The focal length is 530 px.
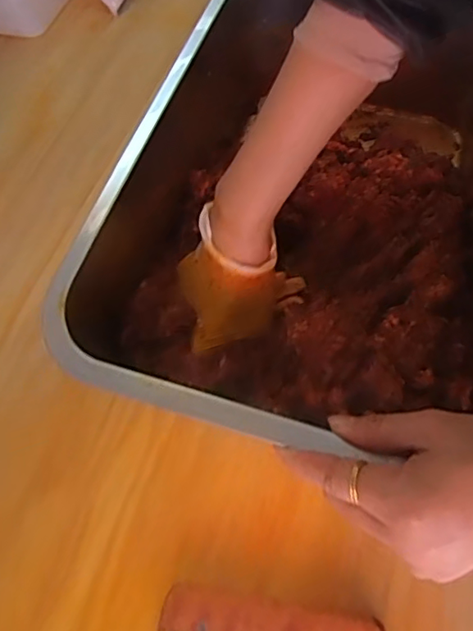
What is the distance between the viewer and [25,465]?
1.705 feet

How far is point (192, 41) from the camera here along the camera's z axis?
1.418 ft

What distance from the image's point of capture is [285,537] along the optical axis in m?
0.48

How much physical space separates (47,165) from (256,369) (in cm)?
36.8

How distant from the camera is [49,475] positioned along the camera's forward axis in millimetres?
516

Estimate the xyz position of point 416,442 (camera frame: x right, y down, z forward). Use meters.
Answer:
(0.096, 0.058, 0.306)

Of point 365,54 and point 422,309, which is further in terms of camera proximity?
point 422,309

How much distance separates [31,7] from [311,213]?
52.0cm

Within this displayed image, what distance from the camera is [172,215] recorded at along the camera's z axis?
49.3 cm

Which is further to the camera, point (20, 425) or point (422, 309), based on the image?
point (20, 425)

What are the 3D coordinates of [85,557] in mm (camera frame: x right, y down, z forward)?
(-104, 157, 493)

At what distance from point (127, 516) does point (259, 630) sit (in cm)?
12.5

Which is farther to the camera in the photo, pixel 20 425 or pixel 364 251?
pixel 20 425

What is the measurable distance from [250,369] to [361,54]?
9.64 inches

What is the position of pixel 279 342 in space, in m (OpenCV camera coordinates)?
(0.036, 0.011, 0.437)

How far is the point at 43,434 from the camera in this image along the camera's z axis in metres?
0.53

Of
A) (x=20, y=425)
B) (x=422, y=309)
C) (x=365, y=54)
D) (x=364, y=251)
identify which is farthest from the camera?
(x=20, y=425)

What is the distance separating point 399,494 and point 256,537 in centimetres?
21.3

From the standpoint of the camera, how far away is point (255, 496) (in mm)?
488

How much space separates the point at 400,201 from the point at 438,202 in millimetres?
36

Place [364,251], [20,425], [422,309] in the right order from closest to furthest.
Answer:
[422,309] < [364,251] < [20,425]

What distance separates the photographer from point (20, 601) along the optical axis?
0.49 meters

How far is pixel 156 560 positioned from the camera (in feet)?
1.60
